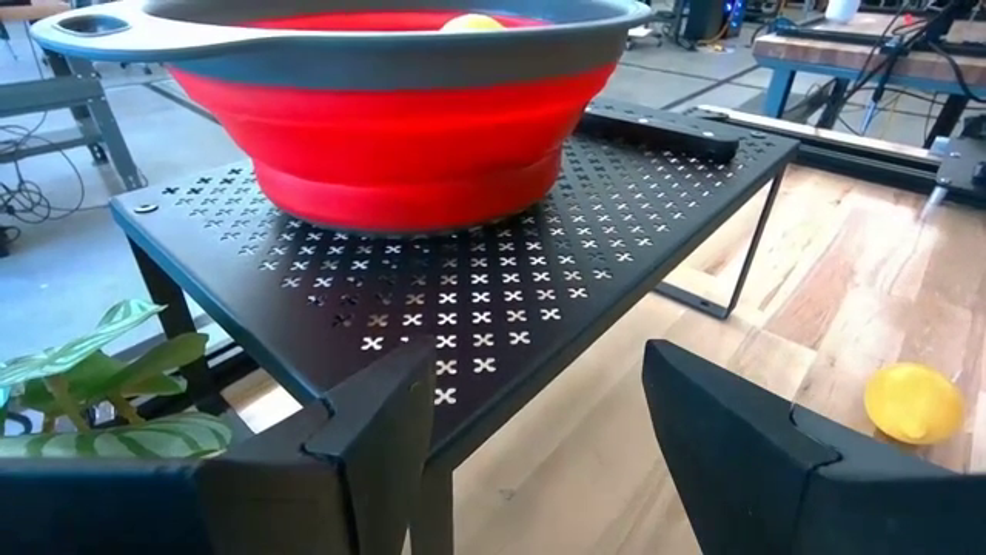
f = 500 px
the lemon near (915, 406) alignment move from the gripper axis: Right 8.8 inches, then down 4.1 inches.
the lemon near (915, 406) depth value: 10.8 inches.
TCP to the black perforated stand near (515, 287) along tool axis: 3.0 inches.
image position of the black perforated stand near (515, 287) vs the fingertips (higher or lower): Higher.
